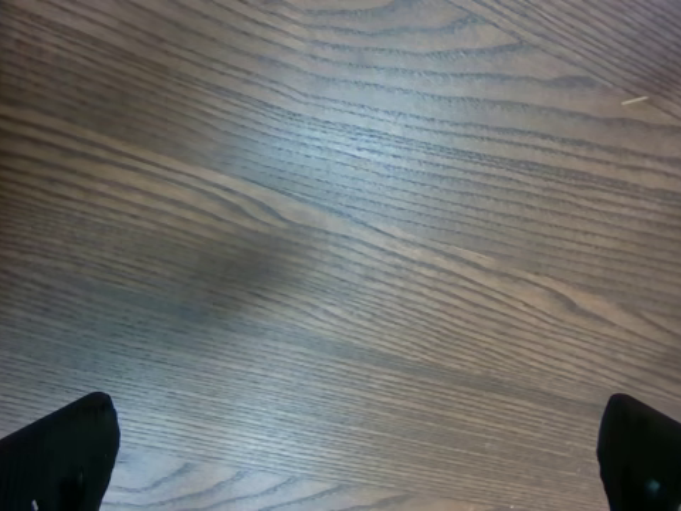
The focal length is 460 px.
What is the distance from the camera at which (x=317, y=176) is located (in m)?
0.242

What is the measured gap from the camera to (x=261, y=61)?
8.84 inches

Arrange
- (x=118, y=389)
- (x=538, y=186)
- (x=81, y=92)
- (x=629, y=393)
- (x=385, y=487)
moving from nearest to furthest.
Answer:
(x=81, y=92) → (x=118, y=389) → (x=538, y=186) → (x=385, y=487) → (x=629, y=393)

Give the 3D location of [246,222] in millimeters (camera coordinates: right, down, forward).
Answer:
(-49, -17, 240)

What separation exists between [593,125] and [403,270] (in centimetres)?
14.3

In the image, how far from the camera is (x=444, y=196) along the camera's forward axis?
0.259m

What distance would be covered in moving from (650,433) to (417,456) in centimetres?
23.9

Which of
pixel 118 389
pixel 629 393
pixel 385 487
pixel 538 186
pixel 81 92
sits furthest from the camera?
pixel 629 393

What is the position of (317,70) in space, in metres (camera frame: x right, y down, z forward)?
(-0.012, -0.093, 0.231)

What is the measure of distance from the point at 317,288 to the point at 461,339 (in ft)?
0.320

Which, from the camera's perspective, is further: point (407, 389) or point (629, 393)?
point (629, 393)

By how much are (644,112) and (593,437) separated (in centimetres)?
22.3

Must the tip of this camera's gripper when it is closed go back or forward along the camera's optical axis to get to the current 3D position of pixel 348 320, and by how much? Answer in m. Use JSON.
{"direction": "forward", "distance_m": 0.168}

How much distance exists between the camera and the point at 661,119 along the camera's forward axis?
27.9 centimetres

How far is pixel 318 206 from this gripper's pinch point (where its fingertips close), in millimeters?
163

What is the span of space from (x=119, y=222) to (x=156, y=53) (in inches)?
3.22

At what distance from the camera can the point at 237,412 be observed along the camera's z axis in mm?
262

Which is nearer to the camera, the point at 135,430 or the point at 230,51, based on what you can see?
the point at 230,51

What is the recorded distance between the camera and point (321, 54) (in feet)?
0.752

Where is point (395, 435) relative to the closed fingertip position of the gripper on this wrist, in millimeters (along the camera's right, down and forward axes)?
(33, 78, 192)

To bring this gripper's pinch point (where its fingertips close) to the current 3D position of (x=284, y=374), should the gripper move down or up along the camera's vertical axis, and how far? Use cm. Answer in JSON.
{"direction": "down", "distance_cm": 3.3}

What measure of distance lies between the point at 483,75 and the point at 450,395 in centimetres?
19.1

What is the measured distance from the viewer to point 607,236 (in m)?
0.289

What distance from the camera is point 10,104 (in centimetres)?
20.7

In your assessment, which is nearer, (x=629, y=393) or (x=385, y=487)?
(x=385, y=487)

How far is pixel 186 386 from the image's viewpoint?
252 mm

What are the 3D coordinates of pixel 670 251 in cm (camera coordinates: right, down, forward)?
(22.2, -0.2, 30.2)
